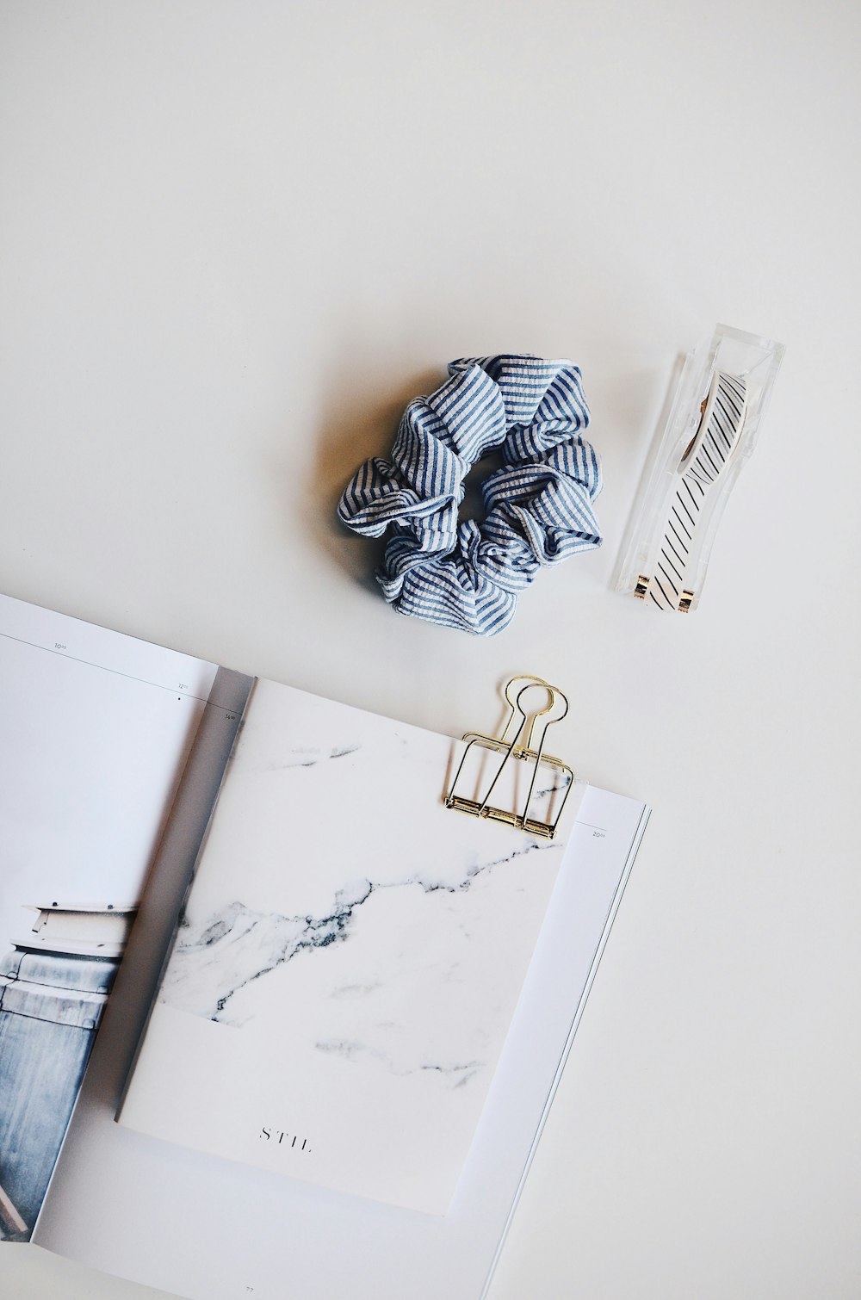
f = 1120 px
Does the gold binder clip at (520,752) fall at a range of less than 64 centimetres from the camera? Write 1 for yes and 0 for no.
1
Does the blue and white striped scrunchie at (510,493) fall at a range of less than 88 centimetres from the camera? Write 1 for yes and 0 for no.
1
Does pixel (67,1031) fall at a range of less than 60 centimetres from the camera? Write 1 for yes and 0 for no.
1
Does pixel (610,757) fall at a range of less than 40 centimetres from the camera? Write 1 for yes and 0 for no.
0
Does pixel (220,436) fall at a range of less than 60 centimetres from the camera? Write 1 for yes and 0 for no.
1
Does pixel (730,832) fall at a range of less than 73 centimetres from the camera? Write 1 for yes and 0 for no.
1
